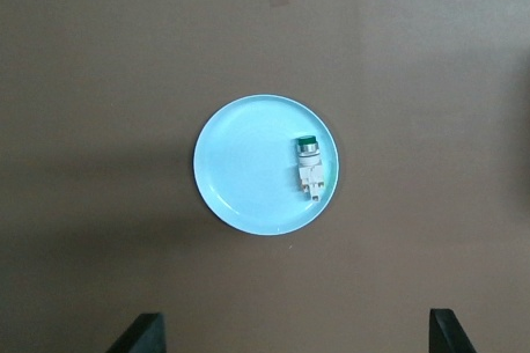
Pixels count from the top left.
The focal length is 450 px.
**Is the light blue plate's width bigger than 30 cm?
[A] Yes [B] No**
B

